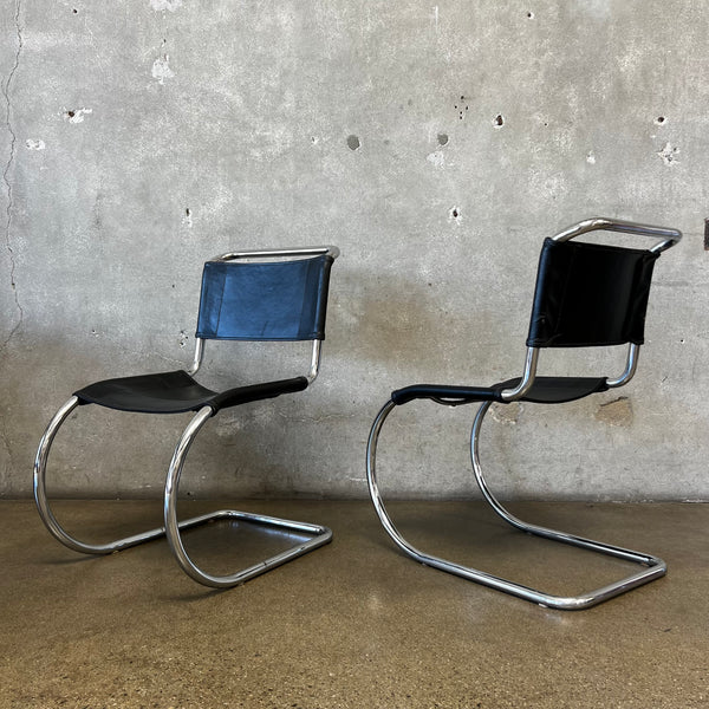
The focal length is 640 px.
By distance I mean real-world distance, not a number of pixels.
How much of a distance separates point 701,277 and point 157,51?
6.56ft

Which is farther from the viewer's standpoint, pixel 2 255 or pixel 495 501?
pixel 2 255

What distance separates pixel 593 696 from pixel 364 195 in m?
1.61

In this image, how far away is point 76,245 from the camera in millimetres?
2199

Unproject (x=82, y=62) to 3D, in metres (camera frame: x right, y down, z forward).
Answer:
(-0.93, -1.00, 2.16)

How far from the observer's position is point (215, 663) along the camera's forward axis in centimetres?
113

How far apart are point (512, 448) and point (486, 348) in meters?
0.36

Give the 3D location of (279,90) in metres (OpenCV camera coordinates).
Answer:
(-0.25, -0.89, 2.15)

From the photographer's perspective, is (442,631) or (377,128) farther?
(377,128)

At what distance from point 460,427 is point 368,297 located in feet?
1.80

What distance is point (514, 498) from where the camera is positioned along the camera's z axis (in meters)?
2.19

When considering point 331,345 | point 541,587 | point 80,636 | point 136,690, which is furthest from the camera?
point 331,345

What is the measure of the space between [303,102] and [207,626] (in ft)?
5.43

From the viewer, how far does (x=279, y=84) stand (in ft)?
7.06

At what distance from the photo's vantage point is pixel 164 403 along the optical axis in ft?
4.89

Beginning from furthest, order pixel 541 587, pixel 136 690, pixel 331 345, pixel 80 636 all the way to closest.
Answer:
pixel 331 345
pixel 541 587
pixel 80 636
pixel 136 690

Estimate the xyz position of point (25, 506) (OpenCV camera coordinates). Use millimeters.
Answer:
(-1109, 512, 2143)

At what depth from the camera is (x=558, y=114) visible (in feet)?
6.99

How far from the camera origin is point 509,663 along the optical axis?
1.12m

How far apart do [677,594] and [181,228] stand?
1.81 metres

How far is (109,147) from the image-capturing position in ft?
7.14

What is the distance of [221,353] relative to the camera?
2.22m

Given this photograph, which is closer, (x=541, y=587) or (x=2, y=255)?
(x=541, y=587)
